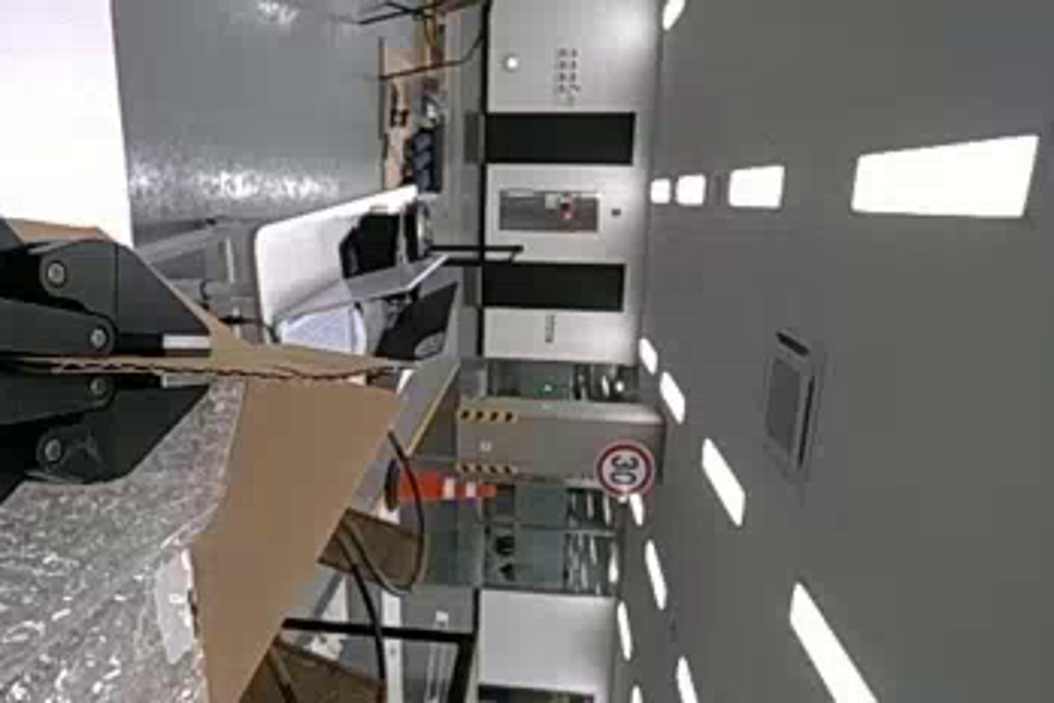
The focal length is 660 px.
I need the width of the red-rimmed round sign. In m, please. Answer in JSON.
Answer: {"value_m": 0.45}
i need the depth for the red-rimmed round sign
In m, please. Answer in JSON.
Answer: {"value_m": 5.25}
